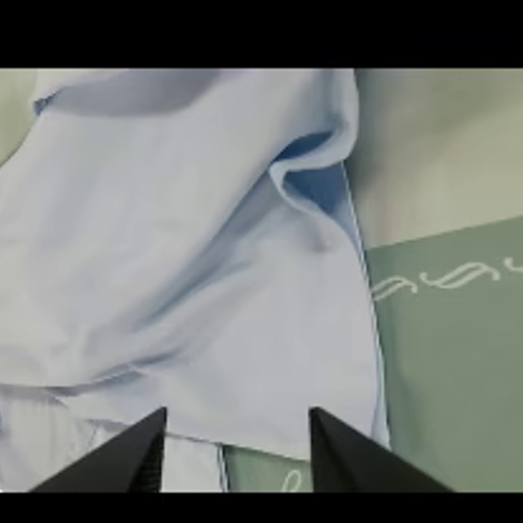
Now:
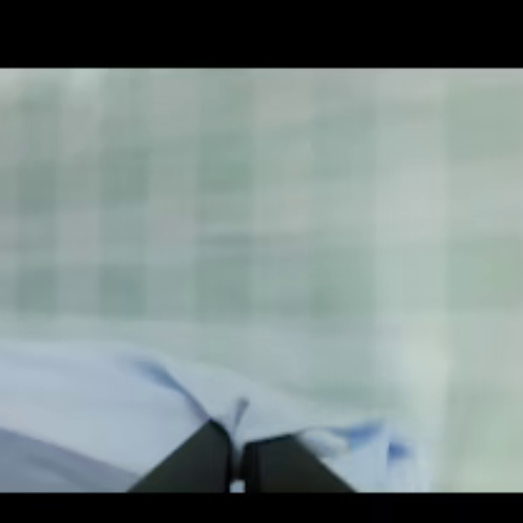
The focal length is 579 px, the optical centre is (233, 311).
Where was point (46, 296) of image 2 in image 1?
[26, 132]
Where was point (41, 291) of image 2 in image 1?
[21, 129]
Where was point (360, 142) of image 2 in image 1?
out of view
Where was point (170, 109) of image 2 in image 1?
out of view
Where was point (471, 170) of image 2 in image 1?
out of view
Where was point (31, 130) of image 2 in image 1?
out of view
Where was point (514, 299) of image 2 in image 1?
out of view
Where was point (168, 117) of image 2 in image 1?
out of view
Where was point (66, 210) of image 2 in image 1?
out of view
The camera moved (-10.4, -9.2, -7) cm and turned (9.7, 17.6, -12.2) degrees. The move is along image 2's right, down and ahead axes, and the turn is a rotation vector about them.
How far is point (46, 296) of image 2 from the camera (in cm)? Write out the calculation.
In image 1: (26, 132)
Lens distortion: small
With the camera's turn undone = (26, 132) rotated by (-9.7, -17.6, 12.2) degrees = (-149, 151)
Disparity in x = -149 − 46 = -195 px
Pixels from centre = -149 − 233 = -382 px
Depth = (focal length × move right − pixels from centre × move ahead) ÷ disparity = (579 × (-10.4) − (-382) × (-7)) ÷ (-195) = (-6021.6 − 2674) ÷ (-195) = -8695.6 ÷ (-195) = 44.6 cm
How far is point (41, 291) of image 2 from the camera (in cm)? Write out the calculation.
In image 1: (21, 129)
Lens distortion: small
With the camera's turn undone = (21, 129) rotated by (-9.7, -17.6, 12.2) degrees = (-154, 146)
Disparity in x = -154 − 41 = -195 px
Pixels from centre = -154 − 233 = -387 px
Depth = (focal length × move right − pixels from centre × move ahead) ÷ disparity = (579 × (-10.4) − (-387) × (-7)) ÷ (-195) = (-6021.6 − 2709) ÷ (-195) = -8730.6 ÷ (-195) = 44.8 cm
